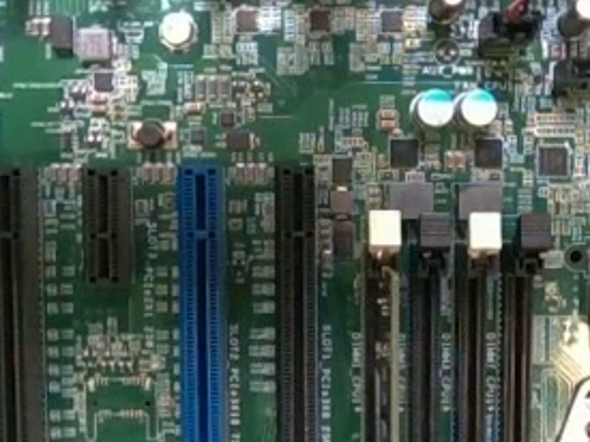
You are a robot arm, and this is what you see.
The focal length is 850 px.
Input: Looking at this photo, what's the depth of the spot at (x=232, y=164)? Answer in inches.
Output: That's 7.5in.
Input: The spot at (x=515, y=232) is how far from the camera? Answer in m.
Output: Approximately 0.175m.
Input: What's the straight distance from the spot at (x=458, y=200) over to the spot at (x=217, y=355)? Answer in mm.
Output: Looks like 63mm.
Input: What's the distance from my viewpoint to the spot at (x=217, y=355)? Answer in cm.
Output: Roughly 18.3cm from the viewpoint.
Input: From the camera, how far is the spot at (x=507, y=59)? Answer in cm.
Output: It's roughly 18.8cm from the lens.
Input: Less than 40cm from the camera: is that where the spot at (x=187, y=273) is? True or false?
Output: True.
